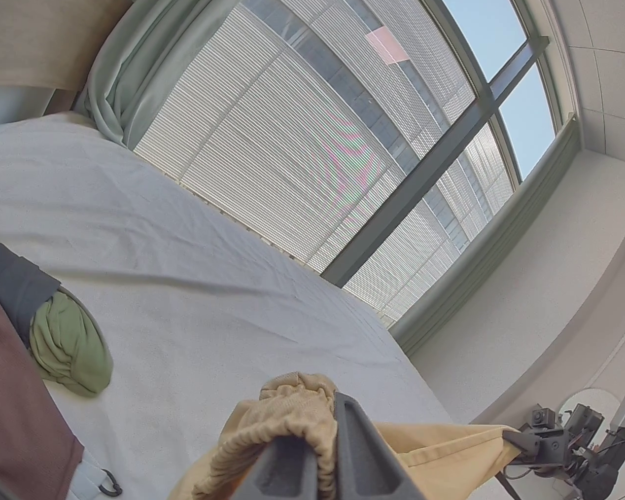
Distance from camera to point <444, 164> minus distance to point <376, 60>: what is it?
a. 18cm
b. 72cm
c. 29cm
d. 45cm
c. 29cm
farther from camera: point <443, 356> or point <121, 80>?
a. point <121, 80>
b. point <443, 356>
b. point <443, 356>
Can you estimate how far point <393, 390> is from point <144, 68>?
a. 149cm
b. 75cm
c. 19cm
d. 38cm
a. 149cm
Between point <443, 356> and point <376, 60>, what's the distance?
a. 364cm
b. 214cm
b. 214cm
